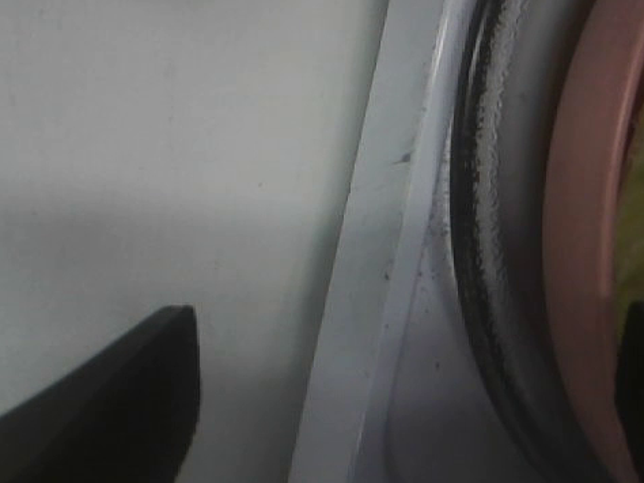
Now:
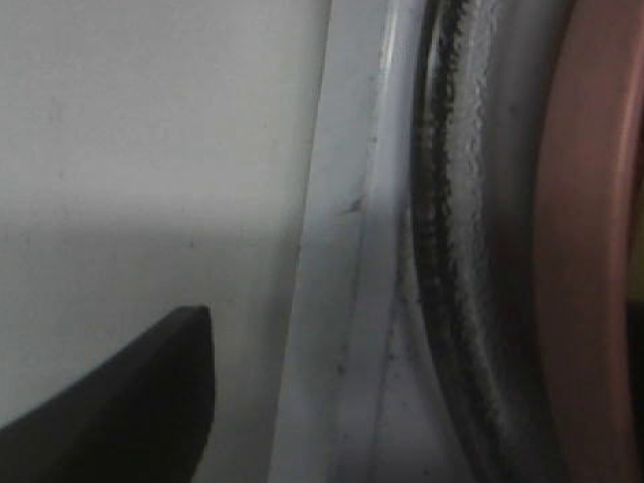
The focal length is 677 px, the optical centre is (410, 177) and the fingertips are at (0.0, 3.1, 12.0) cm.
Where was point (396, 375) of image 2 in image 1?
[423, 288]
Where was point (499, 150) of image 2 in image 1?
[510, 125]
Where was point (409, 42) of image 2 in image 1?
[456, 38]
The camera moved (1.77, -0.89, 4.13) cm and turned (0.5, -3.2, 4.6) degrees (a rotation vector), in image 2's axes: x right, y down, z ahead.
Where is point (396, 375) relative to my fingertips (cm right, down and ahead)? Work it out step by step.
Match in image 1: (423, 288)
Lens distortion: small
Corrected for the turn = (423, 288) rotated by (-0.5, 3.2, -4.6) degrees = (470, 291)
Shift in y = 291 − 375 = -84 px
Pixels from centre = 291 − 177 = 114 px
Depth = (focal length × move down − pixels from centre × move ahead) / shift = (677 × (-0.89) − 114 × 4.13) / (-84) = (-602.53 − 470.82) / (-84) = -1073.35 / (-84) = 12.8 cm
Right of the camera = (x − centre x) × depth / focal length = (396 − 410) × 12.8 / 677 = -0.3 cm
Down from the camera = (y − centre y) × depth / focal length = (375 − 177) × 12.8 / 677 = 3.7 cm
Offset = (right, down, depth) − fingertips = (-0.3, 3.7, 12.8) − (0.0, 3.1, 12.0) = (-0.3, 0.6, 0.8) cm
Would the fingertips close on that exact spot? yes
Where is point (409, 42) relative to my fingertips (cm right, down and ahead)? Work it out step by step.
Match in image 1: (456, 38)
Lens distortion: small
Corrected for the turn = (456, 38) rotated by (-0.5, 3.2, -4.6) degrees = (483, 39)
Shift in x = 483 − 409 = 74 px
Pixels from centre = 483 − 410 = 73 px
Depth = (focal length × move right − pixels from centre × move ahead) / shift = (677 × 1.77 − 73 × 4.13) / 74 = (1198.29 − 301.49) / 74 = 896.8 / 74 = 12.1 cm
Right of the camera = (x − centre x) × depth / focal length = (409 − 410) × 12.1 / 677 = 0.0 cm
Down from the camera = (y − centre y) × depth / focal length = (42 − 177) × 12.1 / 677 = -2.4 cm
Offset = (right, down, depth) − fingertips = (0.0, -2.4, 12.1) − (0.0, 3.1, 12.0) = (0.0, -5.5, 0.1) cm
Would the fingertips close on that exact spot? no
